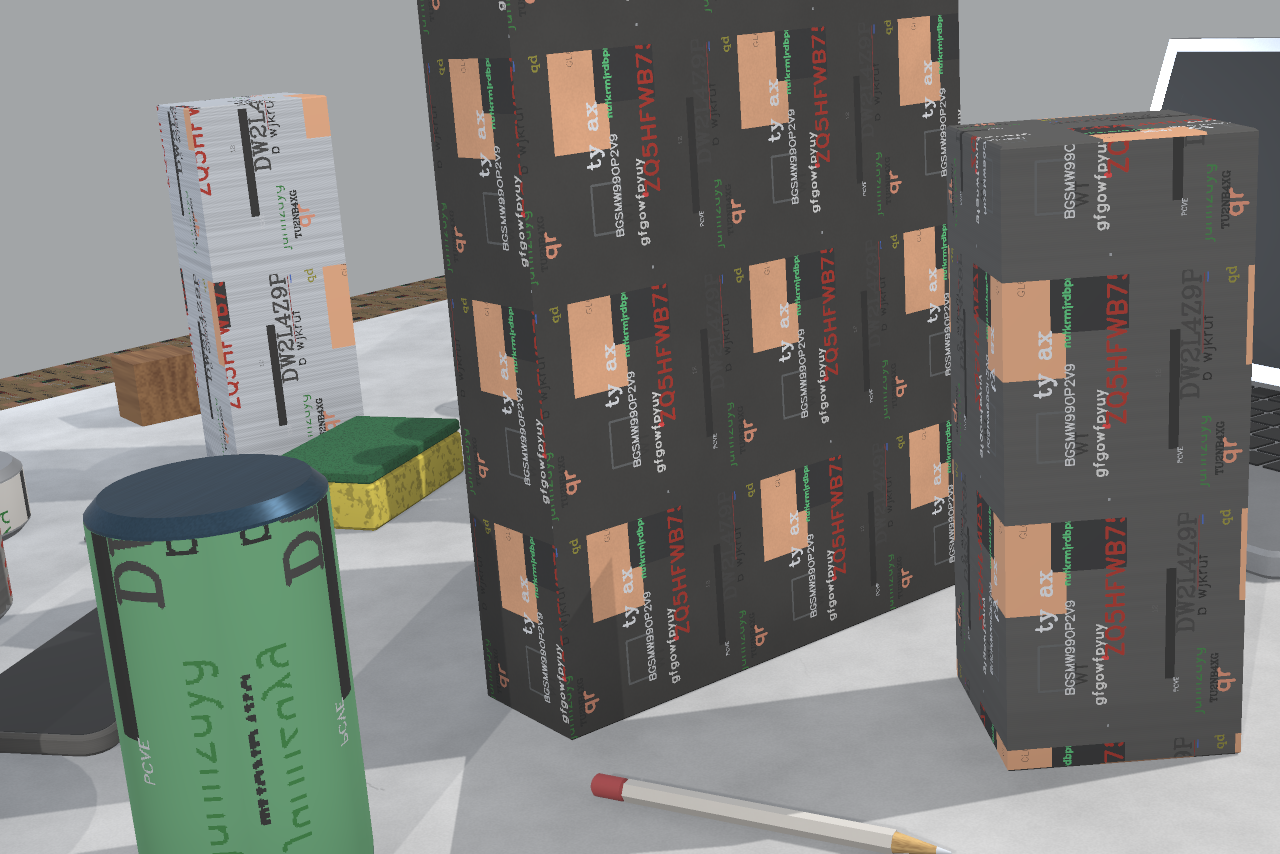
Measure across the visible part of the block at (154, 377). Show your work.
Actual size: about 4.7 cm
Edges: (150, 349), (161, 421)
Apparent size = sqrt((161 - 150)^2 + (421 - 349)^2) = 73 px
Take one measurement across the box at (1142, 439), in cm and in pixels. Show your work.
Actual size: about 9.8 cm
Edges: (952, 443), (1249, 437)
Apparent size = sqrt((1249 - 952)^2 + (443 - 437)^2) = 297 px
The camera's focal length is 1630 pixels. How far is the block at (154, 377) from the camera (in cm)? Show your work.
Distance = focal length * actual size / apparent size = 1630 * 4.7 / 73 = 104.9 cm
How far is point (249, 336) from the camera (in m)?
0.854
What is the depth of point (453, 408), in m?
1.014
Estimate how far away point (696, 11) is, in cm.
53.6
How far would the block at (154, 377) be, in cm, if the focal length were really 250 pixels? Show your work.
Distance = focal length * actual size / apparent size = 250 * 4.7 / 73 = 16.1 cm
